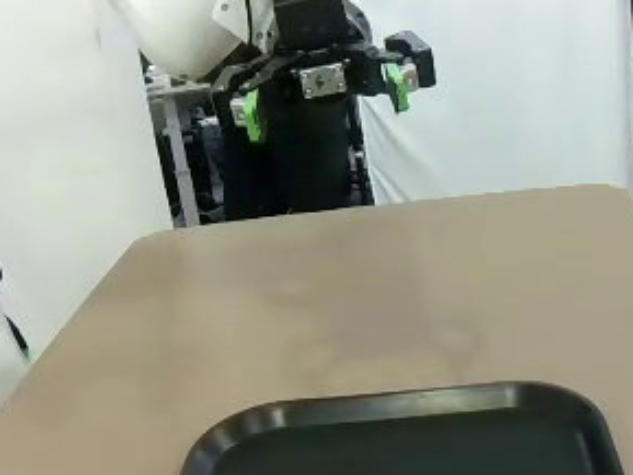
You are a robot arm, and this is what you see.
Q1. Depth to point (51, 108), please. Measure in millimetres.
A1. 1731 mm

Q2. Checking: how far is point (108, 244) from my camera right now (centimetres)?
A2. 186.9 cm

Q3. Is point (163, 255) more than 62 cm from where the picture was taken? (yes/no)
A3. yes

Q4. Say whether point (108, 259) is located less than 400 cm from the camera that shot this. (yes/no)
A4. yes

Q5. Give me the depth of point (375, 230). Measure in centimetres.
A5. 83.1 cm

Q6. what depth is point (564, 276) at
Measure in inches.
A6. 26.1 in

